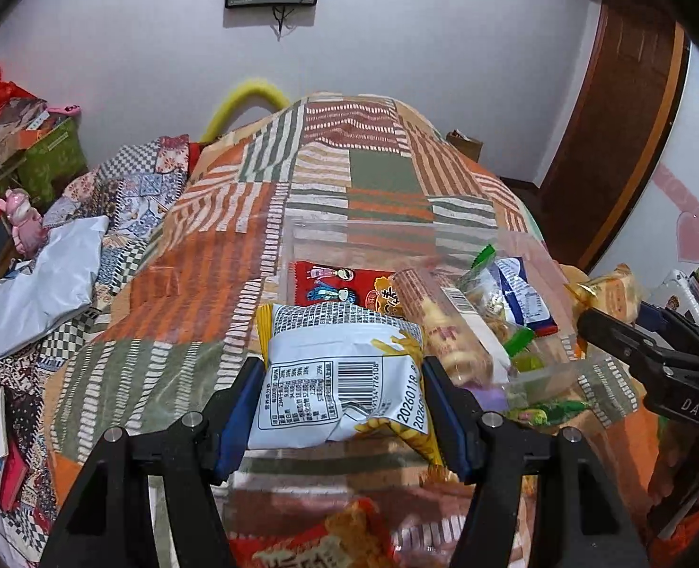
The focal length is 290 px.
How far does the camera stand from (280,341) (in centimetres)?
10.3

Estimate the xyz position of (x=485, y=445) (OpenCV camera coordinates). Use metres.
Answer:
(0.037, 0.043, 0.064)

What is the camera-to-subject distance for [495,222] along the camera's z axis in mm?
410

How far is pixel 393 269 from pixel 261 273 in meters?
0.14

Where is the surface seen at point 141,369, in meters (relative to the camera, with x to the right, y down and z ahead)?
(-0.170, 0.069, 0.185)

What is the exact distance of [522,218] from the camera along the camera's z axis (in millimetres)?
463

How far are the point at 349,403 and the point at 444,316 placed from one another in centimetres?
8.4

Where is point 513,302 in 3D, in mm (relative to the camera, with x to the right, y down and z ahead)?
(145, 16, 227)

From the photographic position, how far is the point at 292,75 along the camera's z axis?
1.11m

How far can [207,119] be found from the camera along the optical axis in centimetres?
114.7

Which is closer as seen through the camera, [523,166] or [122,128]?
[122,128]

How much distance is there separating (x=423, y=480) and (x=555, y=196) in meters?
2.36

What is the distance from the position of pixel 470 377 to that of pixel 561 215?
2.28 m

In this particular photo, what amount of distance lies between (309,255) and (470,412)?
255mm

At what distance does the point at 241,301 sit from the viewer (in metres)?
0.25

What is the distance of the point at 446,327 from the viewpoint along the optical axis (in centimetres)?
13.9

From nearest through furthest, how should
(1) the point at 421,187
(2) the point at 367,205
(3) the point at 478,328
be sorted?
(3) the point at 478,328 → (2) the point at 367,205 → (1) the point at 421,187

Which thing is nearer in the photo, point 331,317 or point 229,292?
point 331,317

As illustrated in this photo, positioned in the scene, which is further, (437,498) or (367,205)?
(367,205)

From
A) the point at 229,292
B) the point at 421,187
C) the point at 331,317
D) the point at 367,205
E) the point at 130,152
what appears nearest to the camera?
the point at 331,317

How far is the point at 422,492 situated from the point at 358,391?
13.0 cm

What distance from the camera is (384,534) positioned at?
127 millimetres

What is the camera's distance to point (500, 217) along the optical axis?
16.68 inches
